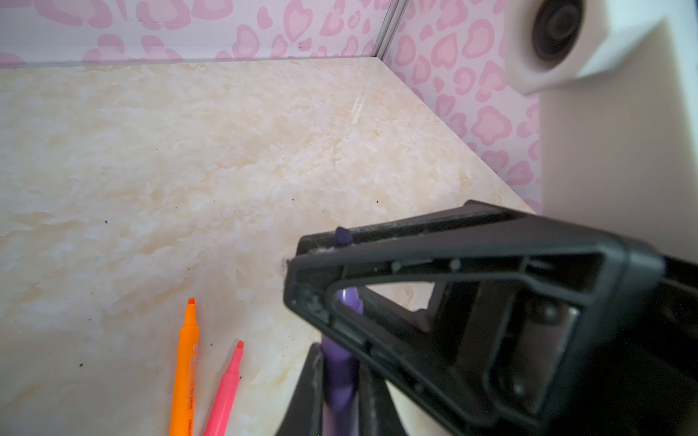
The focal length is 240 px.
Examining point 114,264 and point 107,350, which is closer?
point 107,350

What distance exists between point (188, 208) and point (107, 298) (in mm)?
109

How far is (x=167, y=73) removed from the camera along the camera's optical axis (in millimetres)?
391

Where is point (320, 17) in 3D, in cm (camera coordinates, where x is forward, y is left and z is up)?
(55.4, 4.4, 42.5)

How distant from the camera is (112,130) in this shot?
1.009 ft

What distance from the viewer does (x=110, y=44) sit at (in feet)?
1.22

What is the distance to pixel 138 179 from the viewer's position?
28.6 centimetres

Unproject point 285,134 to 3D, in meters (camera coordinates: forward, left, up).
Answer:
(0.408, 0.092, 0.129)

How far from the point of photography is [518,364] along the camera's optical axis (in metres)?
0.07

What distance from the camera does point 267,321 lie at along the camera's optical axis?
25.3 cm

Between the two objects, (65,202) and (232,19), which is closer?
(65,202)

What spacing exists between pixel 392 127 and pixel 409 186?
0.16 meters

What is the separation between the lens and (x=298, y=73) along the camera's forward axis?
0.52 m

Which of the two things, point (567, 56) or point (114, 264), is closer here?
point (567, 56)

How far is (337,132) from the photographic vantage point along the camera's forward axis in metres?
0.46

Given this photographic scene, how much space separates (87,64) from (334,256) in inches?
20.27

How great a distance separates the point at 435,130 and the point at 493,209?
569 mm

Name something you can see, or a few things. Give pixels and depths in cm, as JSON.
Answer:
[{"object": "orange pen", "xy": [184, 370], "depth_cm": 20.2}, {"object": "pink pen", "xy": [226, 392], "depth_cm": 20.4}]
